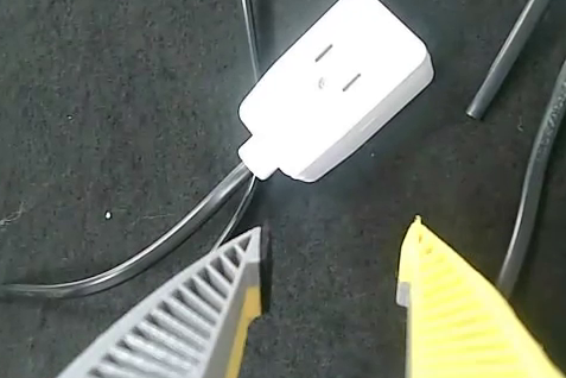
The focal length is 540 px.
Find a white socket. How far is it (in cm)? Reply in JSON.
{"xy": [336, 83], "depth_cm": 14.2}
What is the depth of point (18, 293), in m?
0.195
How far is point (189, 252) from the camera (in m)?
0.171
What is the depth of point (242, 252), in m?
0.115
